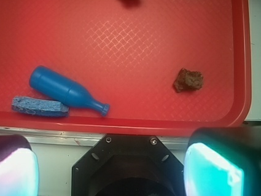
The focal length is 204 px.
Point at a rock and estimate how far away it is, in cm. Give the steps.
Pixel: (188, 79)
Endpoints: (174, 80), (202, 80)
Size in the image = 202 - 174 = 28 px
Actual size ≈ 3.7 cm
Distance from the camera = focal length · actual size / size in the image = 204 · 3.7 / 28 = 27.0 cm
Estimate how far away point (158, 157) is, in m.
0.254
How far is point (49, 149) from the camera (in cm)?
28.3
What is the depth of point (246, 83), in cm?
27.7
